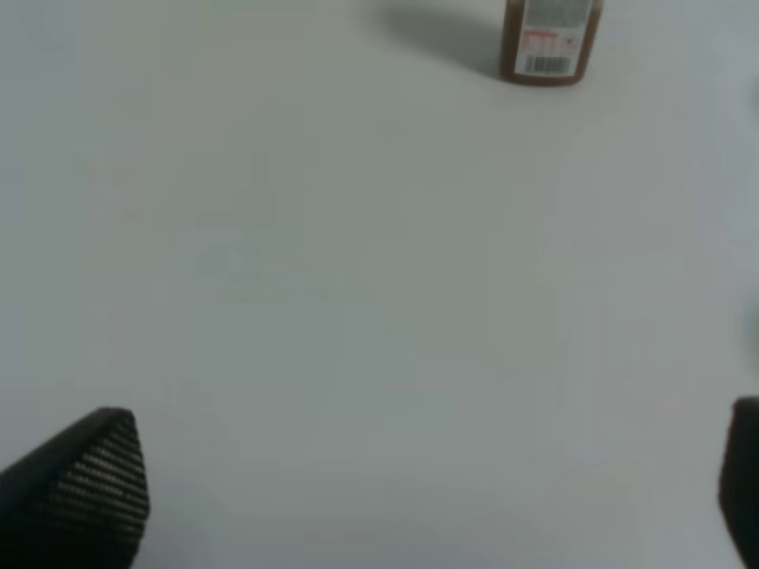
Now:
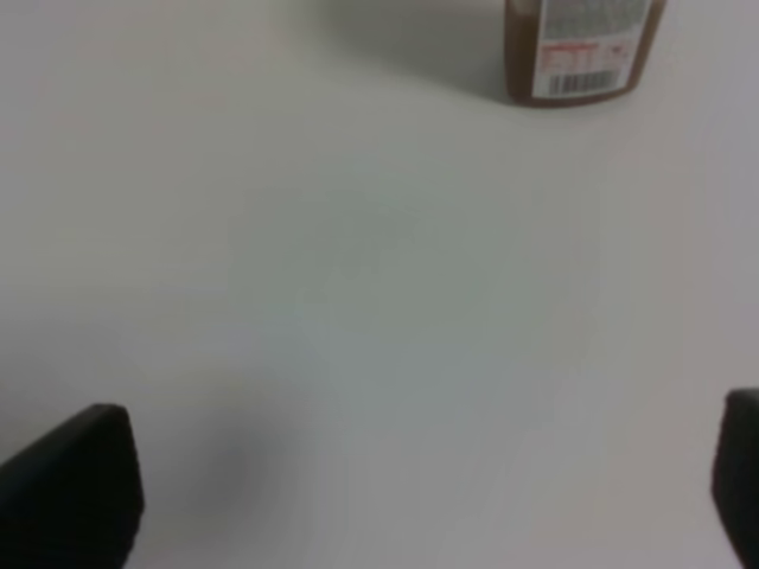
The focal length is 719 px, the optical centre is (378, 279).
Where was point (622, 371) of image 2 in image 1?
[546, 203]
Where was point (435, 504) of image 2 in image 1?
[422, 249]
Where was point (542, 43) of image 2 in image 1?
[524, 27]
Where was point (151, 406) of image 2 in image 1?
[255, 187]
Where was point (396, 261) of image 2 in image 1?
[418, 138]
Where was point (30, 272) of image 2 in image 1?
[187, 116]
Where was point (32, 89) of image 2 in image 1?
[200, 30]
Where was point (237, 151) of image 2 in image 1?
[327, 76]
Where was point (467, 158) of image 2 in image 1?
[471, 96]
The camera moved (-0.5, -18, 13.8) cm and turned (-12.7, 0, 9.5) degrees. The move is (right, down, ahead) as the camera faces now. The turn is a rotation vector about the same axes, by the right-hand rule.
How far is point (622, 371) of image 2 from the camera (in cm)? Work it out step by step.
In image 1: (546, 203)
Lens distortion: small
With the camera's turn undone = (546, 203) rotated by (12.7, 0, -9.5) degrees = (526, 7)
Disparity in y = 7 - 371 = -364 px
Pixels from centre = 7 - 279 = -272 px
Depth = (focal length * move down - pixels from centre * move ahead) / disparity = (719 * (-18) - (-272) * 13.8) / (-364) = (-12942 - (-3753.6)) / (-364) = -9188.4 / (-364) = 25.2 cm
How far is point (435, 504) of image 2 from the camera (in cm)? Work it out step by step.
In image 1: (422, 249)
Lens distortion: small
With the camera's turn undone = (422, 249) rotated by (12.7, 0, -9.5) degrees = (404, 79)
Disparity in y = 79 - 504 = -425 px
Pixels from centre = 79 - 279 = -200 px
Depth = (focal length * move down - pixels from centre * move ahead) / disparity = (719 * (-18) - (-200) * 13.8) / (-425) = (-12942 - (-2760)) / (-425) = -10182 / (-425) = 24.0 cm
